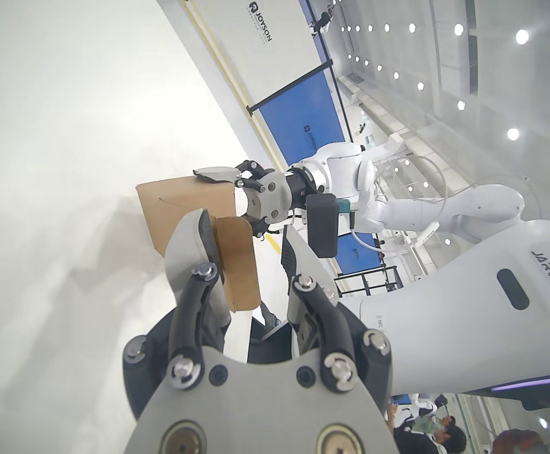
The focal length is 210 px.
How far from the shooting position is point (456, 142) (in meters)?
4.650

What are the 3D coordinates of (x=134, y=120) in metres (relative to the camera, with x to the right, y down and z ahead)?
(-0.189, -0.163, 0.293)

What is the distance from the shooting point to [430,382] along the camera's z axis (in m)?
0.349

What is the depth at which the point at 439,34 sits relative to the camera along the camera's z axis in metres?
3.708

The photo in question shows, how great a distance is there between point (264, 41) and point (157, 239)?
2.947 m

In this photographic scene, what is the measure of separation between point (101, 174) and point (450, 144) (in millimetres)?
6915

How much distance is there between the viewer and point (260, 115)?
284.5 cm

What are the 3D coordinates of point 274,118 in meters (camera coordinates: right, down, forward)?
(0.160, -1.566, 2.833)

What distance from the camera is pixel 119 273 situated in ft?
0.719

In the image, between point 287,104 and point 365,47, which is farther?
point 365,47

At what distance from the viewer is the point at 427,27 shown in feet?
12.506

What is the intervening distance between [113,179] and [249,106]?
304.0cm

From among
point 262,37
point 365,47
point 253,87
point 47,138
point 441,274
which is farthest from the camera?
point 365,47

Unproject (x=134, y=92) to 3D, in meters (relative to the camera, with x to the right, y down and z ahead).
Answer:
(-0.200, -0.216, 0.306)

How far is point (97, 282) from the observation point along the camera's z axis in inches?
7.73

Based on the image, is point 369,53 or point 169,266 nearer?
point 169,266

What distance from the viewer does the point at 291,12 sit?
2005 millimetres

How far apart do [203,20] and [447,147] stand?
590.6 cm

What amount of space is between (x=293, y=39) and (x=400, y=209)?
8.747ft

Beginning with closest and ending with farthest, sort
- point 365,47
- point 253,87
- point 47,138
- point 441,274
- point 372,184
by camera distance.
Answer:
point 47,138 < point 372,184 < point 441,274 < point 253,87 < point 365,47

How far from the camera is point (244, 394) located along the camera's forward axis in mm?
54

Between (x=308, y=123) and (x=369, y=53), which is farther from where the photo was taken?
(x=369, y=53)

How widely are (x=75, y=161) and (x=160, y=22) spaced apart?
0.442m
